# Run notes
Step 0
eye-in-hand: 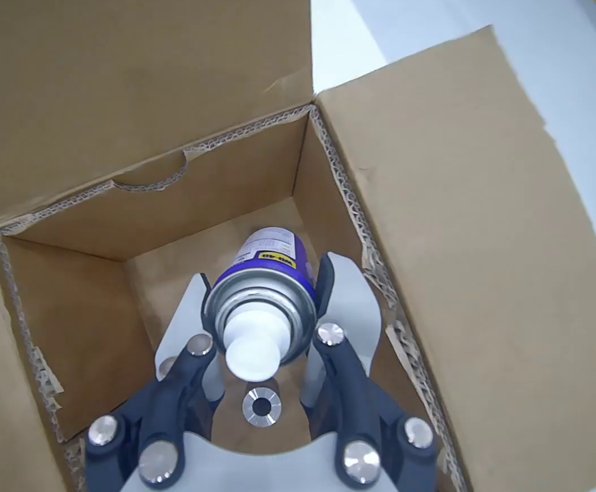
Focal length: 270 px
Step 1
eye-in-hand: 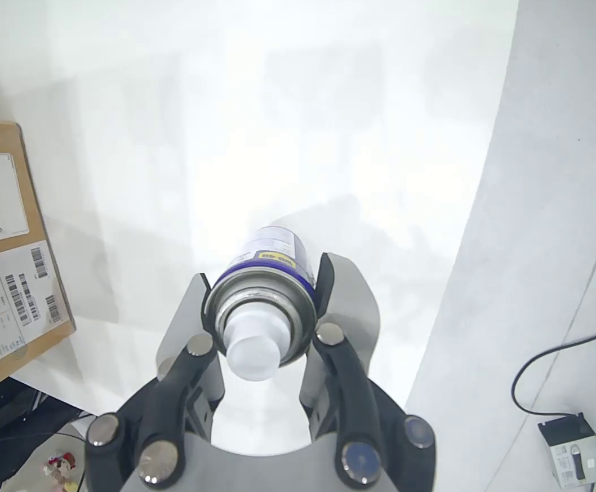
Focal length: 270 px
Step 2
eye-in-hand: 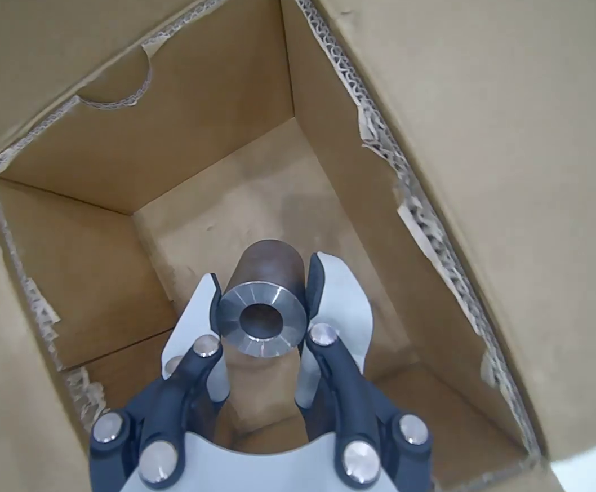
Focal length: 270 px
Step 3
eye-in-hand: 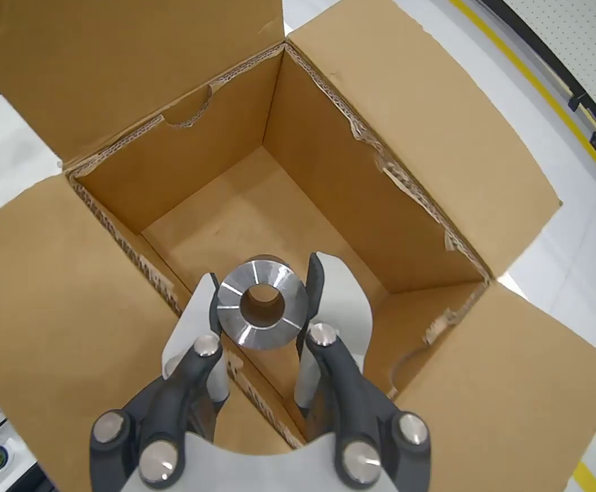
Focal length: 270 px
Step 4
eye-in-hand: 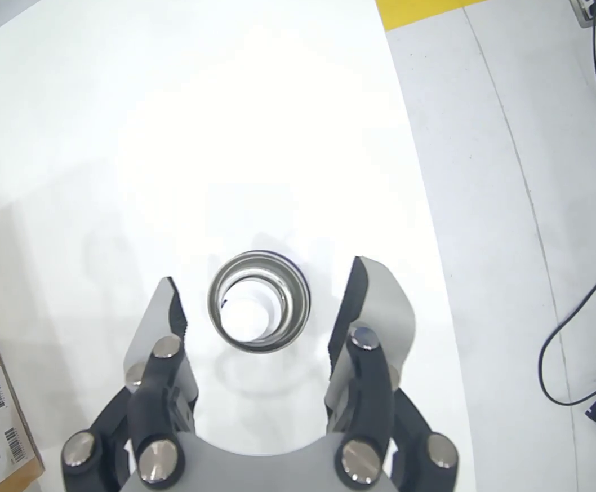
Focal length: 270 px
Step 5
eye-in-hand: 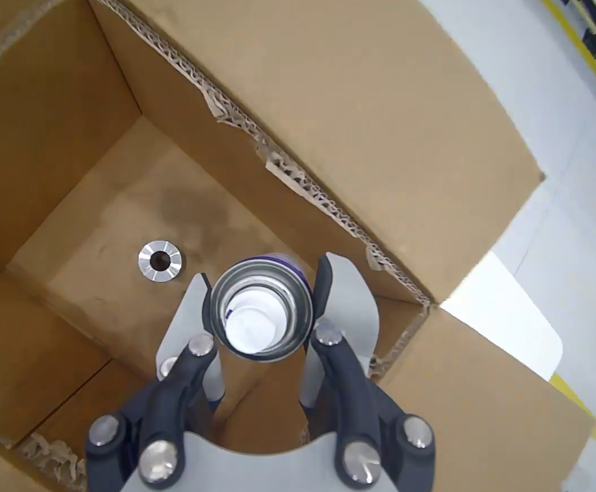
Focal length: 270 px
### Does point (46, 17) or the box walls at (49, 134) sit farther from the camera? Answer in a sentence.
The box walls at (49, 134) are deeper.

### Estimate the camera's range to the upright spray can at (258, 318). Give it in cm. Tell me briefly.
Close to 9.7 cm.

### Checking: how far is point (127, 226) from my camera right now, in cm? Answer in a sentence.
Its depth is about 27.2 cm.

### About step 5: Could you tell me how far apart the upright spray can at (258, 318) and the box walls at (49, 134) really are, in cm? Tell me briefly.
Best guess: 23.3 cm.

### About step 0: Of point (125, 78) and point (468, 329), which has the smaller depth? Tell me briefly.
Point (125, 78).

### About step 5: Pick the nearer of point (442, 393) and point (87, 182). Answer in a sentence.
Point (442, 393) is closest.

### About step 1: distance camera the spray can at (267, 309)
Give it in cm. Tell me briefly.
About 9.0 cm from the camera.

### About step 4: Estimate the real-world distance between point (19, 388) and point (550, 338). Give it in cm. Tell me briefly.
Looks like 116.6 cm.

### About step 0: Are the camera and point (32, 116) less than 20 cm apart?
yes

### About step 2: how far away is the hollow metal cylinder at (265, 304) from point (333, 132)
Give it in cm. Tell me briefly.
Looks like 14.5 cm.

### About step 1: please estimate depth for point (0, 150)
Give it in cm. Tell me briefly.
Looks like 20.9 cm.

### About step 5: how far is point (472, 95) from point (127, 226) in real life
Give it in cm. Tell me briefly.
About 31.7 cm, straight-line.

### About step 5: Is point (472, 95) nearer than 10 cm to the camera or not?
no

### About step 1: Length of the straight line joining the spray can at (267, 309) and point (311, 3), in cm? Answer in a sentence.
It's about 16.6 cm.

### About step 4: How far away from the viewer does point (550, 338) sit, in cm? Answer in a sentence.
That's 79.6 cm.

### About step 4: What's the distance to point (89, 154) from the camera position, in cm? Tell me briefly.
About 20.4 cm.

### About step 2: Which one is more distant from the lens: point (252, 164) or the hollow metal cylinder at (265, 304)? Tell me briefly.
Looks like point (252, 164).

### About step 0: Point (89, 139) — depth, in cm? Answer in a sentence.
That's 14.9 cm.

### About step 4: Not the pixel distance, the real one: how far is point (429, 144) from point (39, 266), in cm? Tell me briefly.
Approximately 92.3 cm.

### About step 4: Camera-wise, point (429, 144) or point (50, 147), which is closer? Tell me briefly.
Point (50, 147).

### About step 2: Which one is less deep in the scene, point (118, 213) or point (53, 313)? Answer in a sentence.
That's point (53, 313).

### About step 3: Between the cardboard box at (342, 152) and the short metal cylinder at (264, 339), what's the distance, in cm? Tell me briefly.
Approximately 24.6 cm.

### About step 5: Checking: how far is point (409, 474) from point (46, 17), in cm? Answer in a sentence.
The distance is about 26.3 cm.

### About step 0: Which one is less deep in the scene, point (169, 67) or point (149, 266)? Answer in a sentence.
Point (169, 67) is the nearer one.

